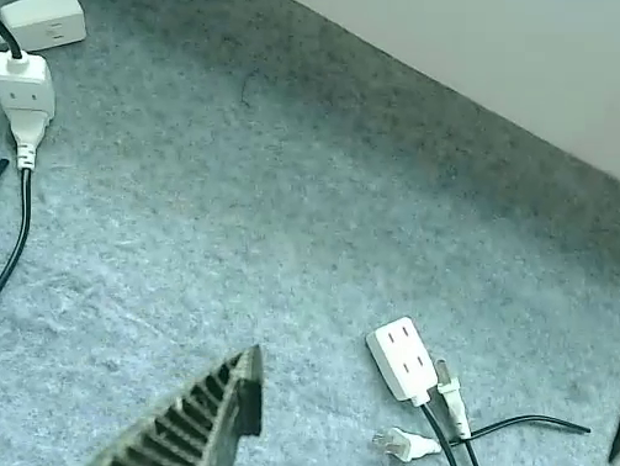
Q1. Depth to the spot at column 472, row 211, please. (Unit: cm) No need to be exact.
A1. ~46 centimeters.

Q2. What's the depth of the spot at column 32, row 62 in this frame, in cm? No need to be exact.
A2. ~33 centimeters.

Q3. The spot at column 323, row 455 is how far from the camera, in cm? No need to be exact.
A3. ~35 centimeters.

Q4. What's farther from the viewpoint: the spot at column 42, row 38 or the spot at column 397, row 65?
A4. The spot at column 397, row 65.

